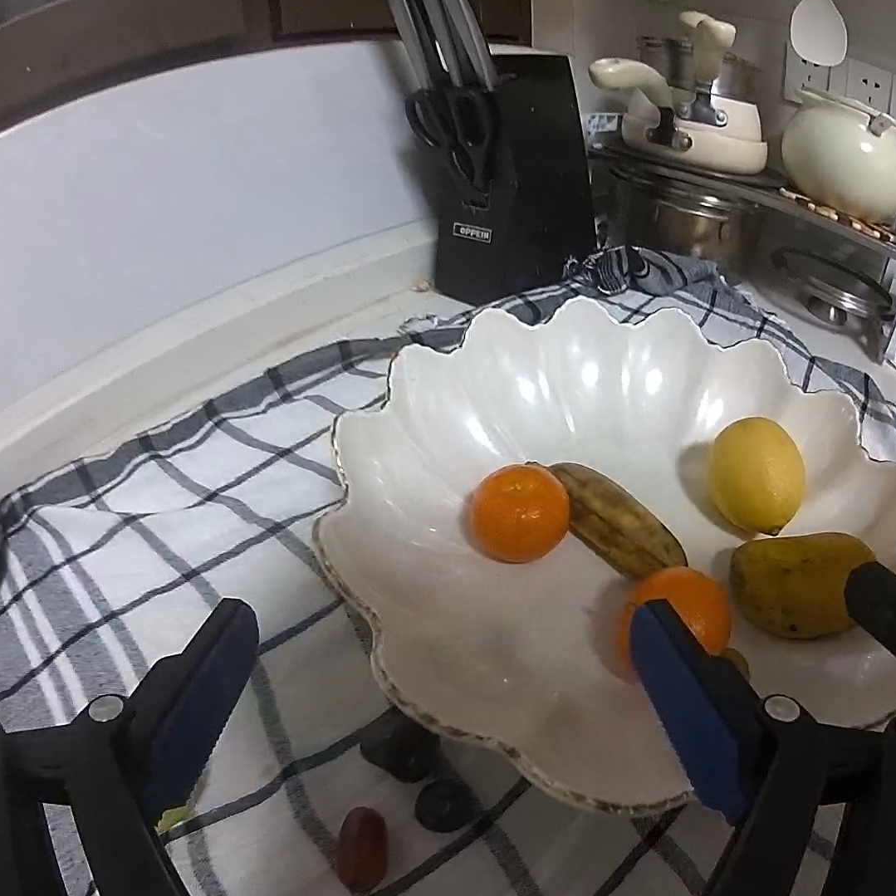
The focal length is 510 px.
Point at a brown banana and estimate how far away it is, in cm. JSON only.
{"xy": [624, 520], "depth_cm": 22.0}
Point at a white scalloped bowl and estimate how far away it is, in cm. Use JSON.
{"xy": [583, 391], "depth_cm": 30.1}
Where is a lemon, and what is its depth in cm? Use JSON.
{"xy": [757, 474], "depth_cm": 21.5}
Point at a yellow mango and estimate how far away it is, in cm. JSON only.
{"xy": [795, 586], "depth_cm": 17.9}
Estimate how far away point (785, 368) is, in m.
0.256
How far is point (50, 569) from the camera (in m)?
0.244
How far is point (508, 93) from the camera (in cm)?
30.5
